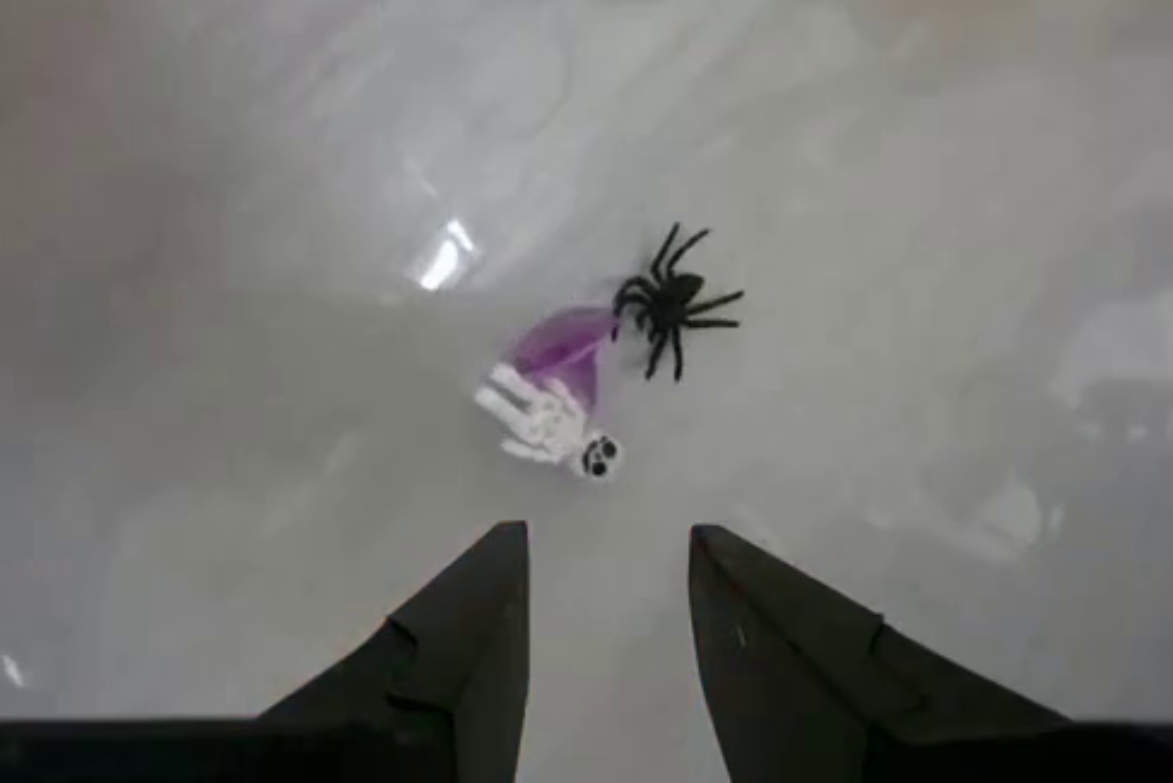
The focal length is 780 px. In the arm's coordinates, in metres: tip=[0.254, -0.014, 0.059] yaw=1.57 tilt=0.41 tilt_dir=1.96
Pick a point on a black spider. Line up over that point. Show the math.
Black spider: pixel (673, 299)
Where the gripper would land: (477, 457)
Offset right in the picture ≈ 0.045 m
Offset up in the picture ≈ 0.033 m
Picture right, in the arm's axes = (cos(yaw), sin(yaw)) = (cos(1.57), sin(1.57)) = (0.001, 1.000)
Picture up, in the arm's axes = (-sin(yaw), cos(yaw)) = (-1.000, 0.001)
Move = offset right · picture right + offset up · picture up = 0.045 · (0.001, 1.000) + 0.033 · (-1.000, 0.001) = (-0.033, 0.045) m
New position = tip + move = (0.254, -0.014) + (-0.033, 0.045) = (0.221, 0.031) m
Distance to move = √((-0.033)² + 0.045²) = 0.056 m
Lined up before the move (within 0.02 m)? 0.056 ≥ 0.02, so no
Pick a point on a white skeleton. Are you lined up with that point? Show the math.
White skeleton: pixel (547, 420)
Where the gripper would land: (477, 457)
Offset right in the picture ≈ 0.016 m
Offset up in the picture ≈ 0.008 m
Picture right, in the arm's axes = (cos(yaw), sin(yaw)) = (cos(1.57), sin(1.57)) = (0.001, 1.000)
Picture up, in the arm's axes = (-sin(yaw), cos(yaw)) = (-1.000, 0.001)
Move = offset right · picture right + offset up · picture up = 0.016 · (0.001, 1.000) + 0.008 · (-1.000, 0.001) = (-0.008, 0.016) m
New position = tip + move = (0.254, -0.014) + (-0.008, 0.016) = (0.246, 0.002) m
Distance to move = √((-0.008)² + 0.016²) = 0.018 m
Lined up (within 0.02 m)? 0.018 < 0.02, so yes
